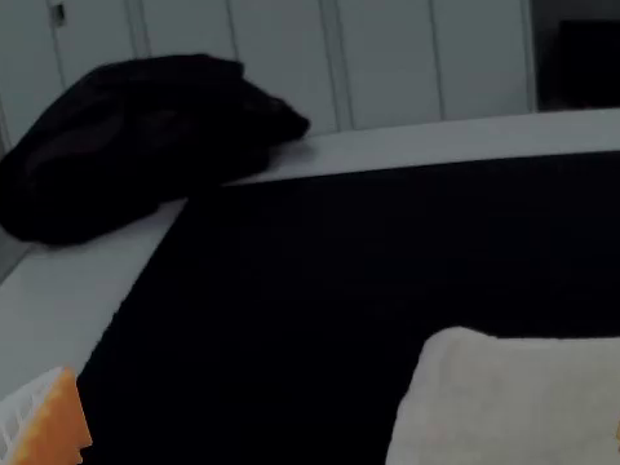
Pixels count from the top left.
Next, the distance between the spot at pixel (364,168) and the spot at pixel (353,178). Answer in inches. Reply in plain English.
Straight-line distance, the spot at pixel (364,168) to the spot at pixel (353,178): 3.0 inches.
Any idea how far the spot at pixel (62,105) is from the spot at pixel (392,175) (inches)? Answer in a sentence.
Measured point to point, the spot at pixel (62,105) and the spot at pixel (392,175) are 18.7 inches apart.
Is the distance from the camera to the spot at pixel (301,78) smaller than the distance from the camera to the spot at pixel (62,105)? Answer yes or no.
no
